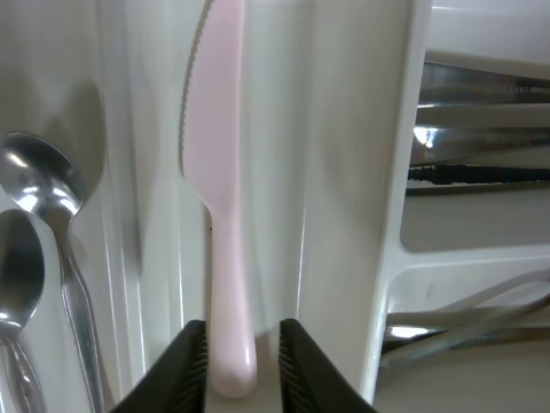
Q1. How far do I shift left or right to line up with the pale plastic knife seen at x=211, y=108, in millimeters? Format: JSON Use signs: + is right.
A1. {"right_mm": -13}

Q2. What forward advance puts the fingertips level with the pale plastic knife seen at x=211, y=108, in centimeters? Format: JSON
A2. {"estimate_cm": 7.6}

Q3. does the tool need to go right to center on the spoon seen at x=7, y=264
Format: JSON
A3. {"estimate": false}

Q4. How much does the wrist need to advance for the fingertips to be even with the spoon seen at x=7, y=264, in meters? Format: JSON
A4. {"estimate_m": 0.044}

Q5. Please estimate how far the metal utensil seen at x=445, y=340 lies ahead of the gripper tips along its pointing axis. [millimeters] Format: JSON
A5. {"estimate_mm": 71}

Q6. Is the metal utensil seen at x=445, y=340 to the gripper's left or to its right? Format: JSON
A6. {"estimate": "right"}

